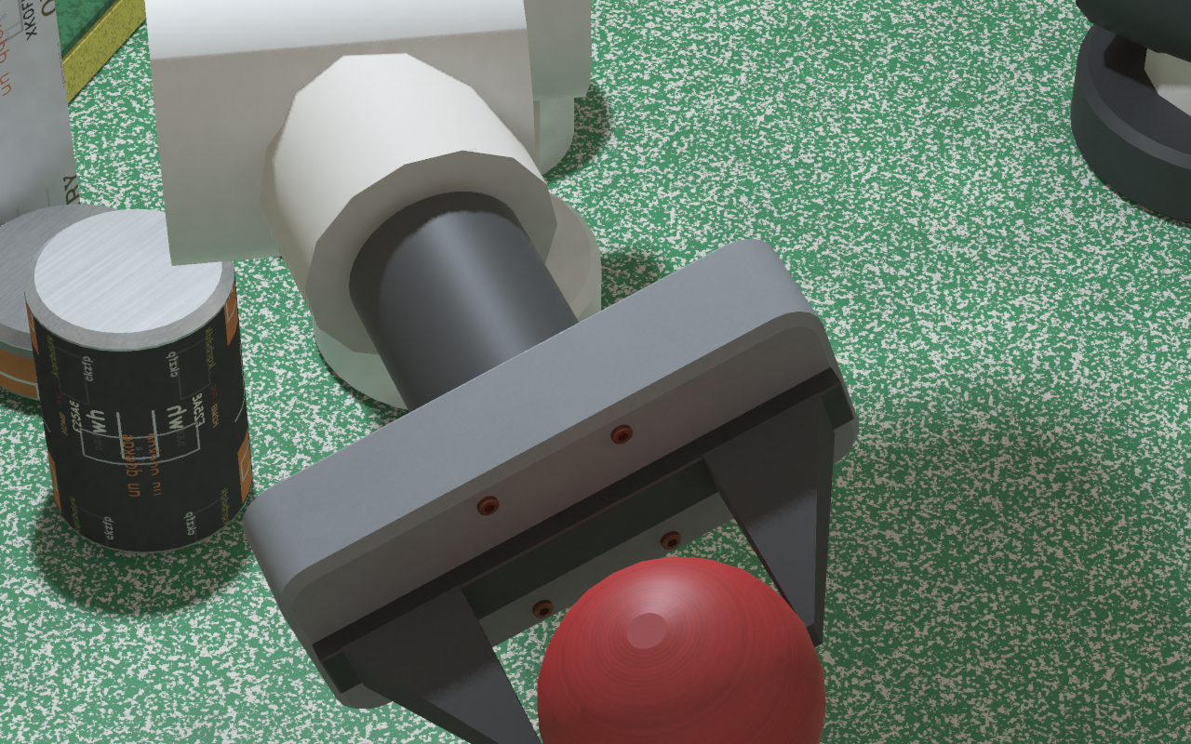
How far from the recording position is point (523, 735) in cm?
75.1

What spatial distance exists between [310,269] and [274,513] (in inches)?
3.23

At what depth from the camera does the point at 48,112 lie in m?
1.347

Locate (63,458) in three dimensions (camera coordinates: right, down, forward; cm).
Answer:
(-19.2, 3.1, 123.8)

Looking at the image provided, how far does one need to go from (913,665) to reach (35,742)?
0.310 metres

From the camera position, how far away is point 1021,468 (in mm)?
1296

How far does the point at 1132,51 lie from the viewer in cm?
142.6

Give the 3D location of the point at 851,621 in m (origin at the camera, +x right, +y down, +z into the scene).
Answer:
(0.092, 0.090, 1.238)

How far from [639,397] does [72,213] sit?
622 millimetres

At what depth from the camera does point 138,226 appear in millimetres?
1227

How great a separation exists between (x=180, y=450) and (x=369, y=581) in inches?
18.26

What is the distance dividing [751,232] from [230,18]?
1.857 feet

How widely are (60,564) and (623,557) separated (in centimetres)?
49.8

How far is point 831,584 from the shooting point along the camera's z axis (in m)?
1.252

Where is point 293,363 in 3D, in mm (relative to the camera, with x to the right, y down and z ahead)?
(-118, -3, 1336)

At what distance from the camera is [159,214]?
1.232 metres

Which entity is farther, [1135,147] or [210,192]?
[1135,147]

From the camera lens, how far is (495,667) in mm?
761

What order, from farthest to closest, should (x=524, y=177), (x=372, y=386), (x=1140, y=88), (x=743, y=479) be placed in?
(x=1140, y=88), (x=372, y=386), (x=524, y=177), (x=743, y=479)

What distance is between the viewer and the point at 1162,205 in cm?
139.5

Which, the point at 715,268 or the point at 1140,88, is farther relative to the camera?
the point at 1140,88

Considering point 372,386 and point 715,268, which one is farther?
point 372,386

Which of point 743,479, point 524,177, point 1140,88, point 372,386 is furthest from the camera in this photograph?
point 1140,88
